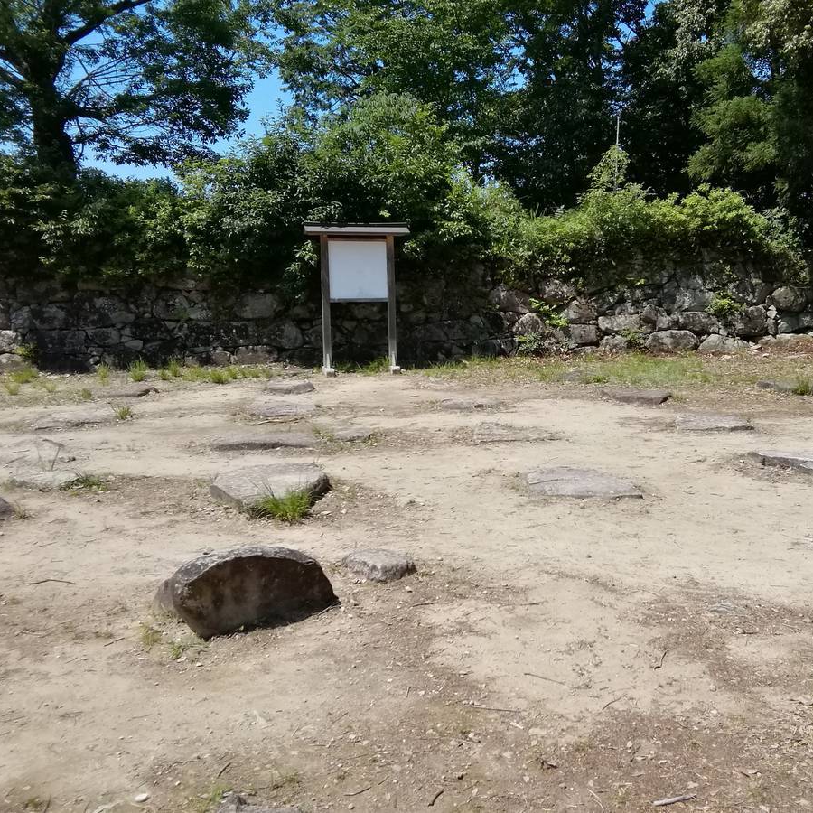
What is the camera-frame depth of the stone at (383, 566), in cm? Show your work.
Edges: (342, 566), (416, 566)
Physical size parallel to the image plane ≈ 36.8 cm
Size in pixels = 416 − 342 = 74 px
Focal length ≈ 810 px
Distance = focal length × physical size ÷ size in pixels = 810 × 36.8 ÷ 74 = 402.8 cm
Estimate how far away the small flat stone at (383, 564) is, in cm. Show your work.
Edges: (341, 564), (416, 568)
Physical size parallel to the image plane ≈ 37.2 cm
Size in pixels = √((416 − 341)² + (568 − 564)²) = 75 px
Distance = focal length × physical size ÷ size in pixels = 810 × 37.2 ÷ 75 = 401.8 cm
